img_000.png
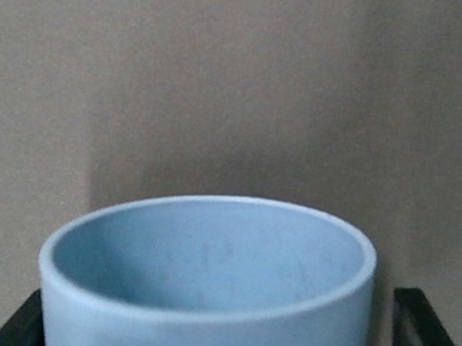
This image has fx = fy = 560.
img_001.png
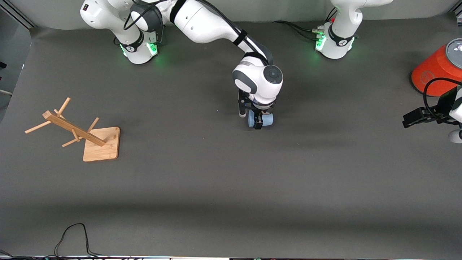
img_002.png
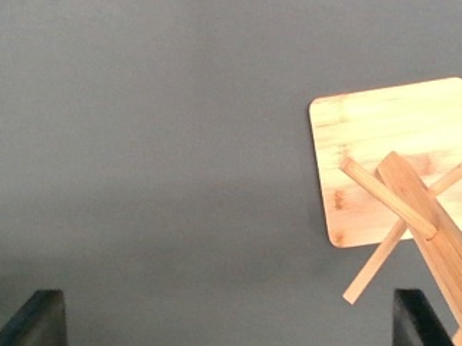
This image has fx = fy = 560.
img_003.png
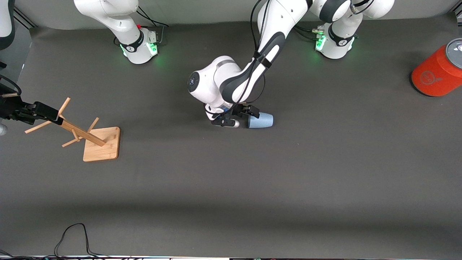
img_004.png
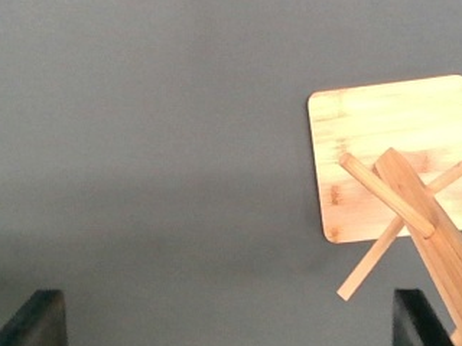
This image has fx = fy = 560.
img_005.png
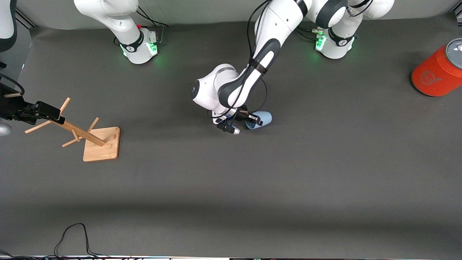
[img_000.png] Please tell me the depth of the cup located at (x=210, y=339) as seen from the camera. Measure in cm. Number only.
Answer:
11.1
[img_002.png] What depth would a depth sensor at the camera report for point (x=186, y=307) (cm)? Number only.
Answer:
64.6
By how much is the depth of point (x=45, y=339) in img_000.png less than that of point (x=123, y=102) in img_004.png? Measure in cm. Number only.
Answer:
45.6
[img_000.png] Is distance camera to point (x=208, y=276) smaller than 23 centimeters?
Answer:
Yes.
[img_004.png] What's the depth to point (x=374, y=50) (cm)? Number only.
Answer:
54.7
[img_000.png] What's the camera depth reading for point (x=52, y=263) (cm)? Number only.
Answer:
13.2
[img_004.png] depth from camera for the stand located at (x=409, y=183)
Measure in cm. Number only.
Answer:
45.3
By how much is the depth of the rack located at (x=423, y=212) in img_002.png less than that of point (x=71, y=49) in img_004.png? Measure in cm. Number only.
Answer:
20.1
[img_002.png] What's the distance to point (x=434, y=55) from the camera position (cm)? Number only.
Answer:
54.7
